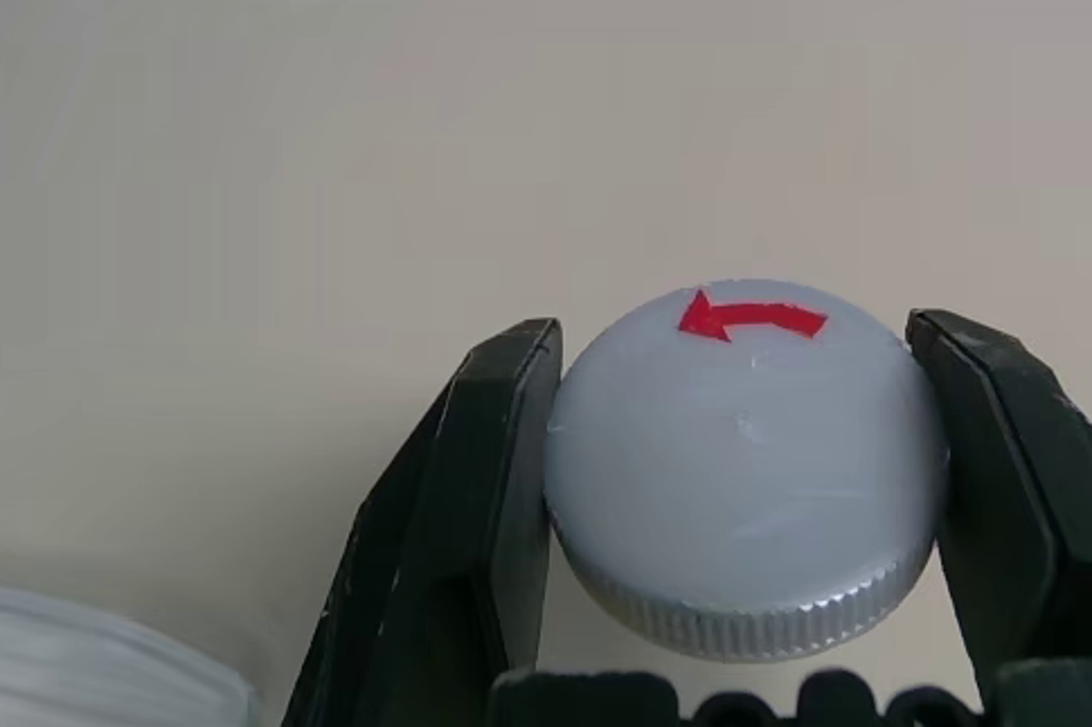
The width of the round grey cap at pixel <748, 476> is 2 in.
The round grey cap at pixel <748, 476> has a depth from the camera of 4 in.
